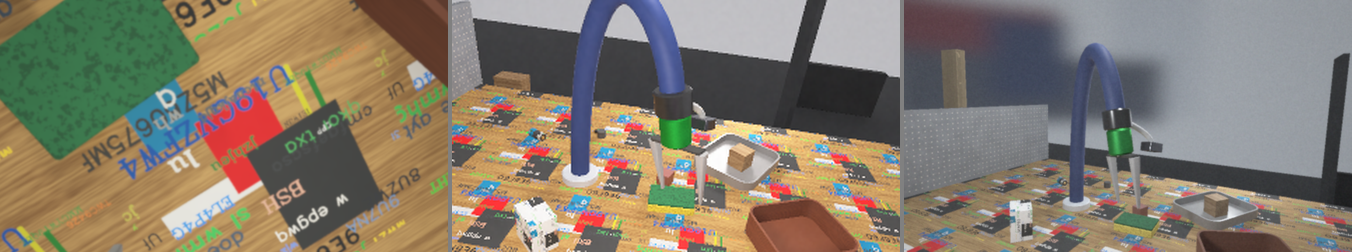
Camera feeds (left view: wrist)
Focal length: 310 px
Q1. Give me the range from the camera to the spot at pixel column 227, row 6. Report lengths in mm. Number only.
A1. 217

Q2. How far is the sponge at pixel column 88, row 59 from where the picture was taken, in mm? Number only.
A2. 185

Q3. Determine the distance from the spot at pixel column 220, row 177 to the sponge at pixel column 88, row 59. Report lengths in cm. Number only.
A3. 12.5

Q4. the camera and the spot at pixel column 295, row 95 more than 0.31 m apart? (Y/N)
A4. N

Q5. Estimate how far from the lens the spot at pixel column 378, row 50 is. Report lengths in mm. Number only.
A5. 242

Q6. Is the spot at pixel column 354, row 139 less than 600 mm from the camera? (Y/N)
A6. Y

